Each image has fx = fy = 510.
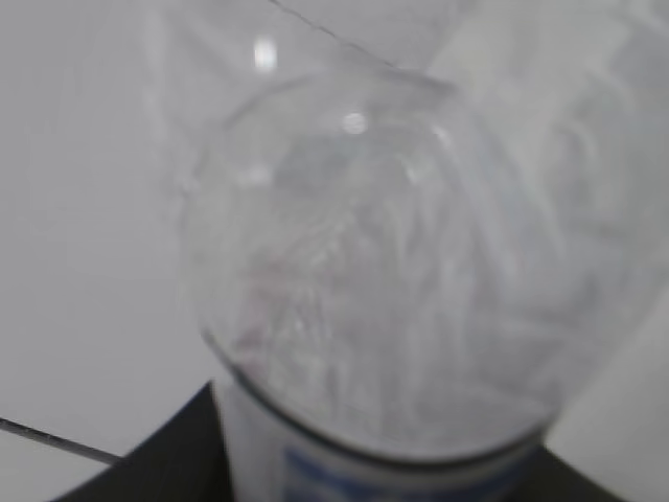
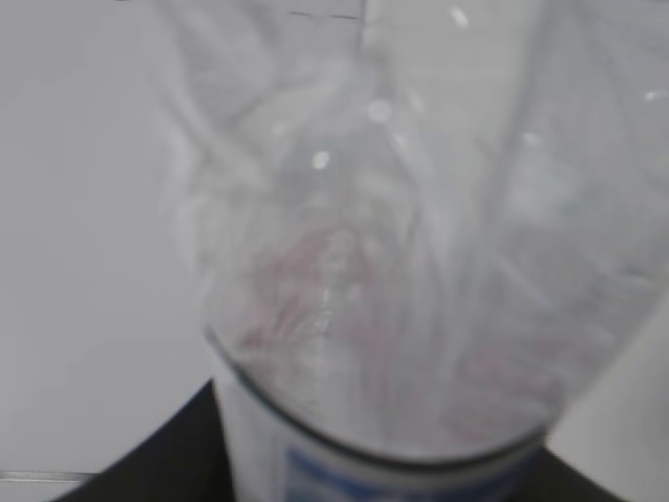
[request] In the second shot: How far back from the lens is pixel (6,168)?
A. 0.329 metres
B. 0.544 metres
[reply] A
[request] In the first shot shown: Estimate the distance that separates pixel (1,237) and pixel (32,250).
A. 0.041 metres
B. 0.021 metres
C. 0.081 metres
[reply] B
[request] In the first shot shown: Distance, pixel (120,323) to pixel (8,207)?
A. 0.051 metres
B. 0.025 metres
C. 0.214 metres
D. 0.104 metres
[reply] D
